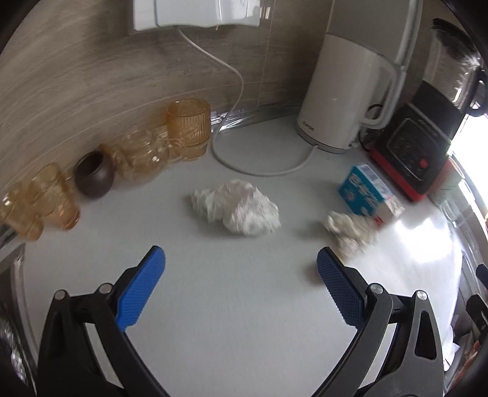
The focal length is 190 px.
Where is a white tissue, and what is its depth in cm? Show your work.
Position in the image: (236, 203)
Endpoints: (205, 217), (270, 201)
Apparent size = √((270 - 205)² + (217 - 201)²) = 67 px
Actual size ≈ 8.4 cm
Depth = focal length × actual size / apparent size = 190 × 8.4 / 67 = 23.8 cm
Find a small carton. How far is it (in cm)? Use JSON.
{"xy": [366, 194], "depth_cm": 24.6}
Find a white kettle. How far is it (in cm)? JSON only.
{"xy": [348, 75], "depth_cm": 24.9}
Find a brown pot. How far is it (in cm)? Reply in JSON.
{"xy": [94, 173], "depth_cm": 20.5}
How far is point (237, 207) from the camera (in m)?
0.21
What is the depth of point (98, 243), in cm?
20.2
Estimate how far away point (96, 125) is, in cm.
21.7
